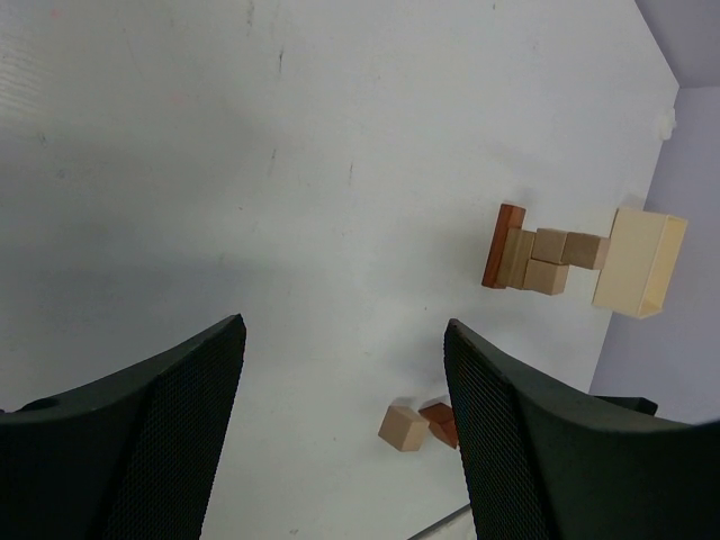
Vertical direction in the photo, the reddish-brown block at (441, 416) to the tan cube at (546, 278): up.
the way the tan cube at (546, 278) has to move sideways to be horizontally centred in the shot: left.
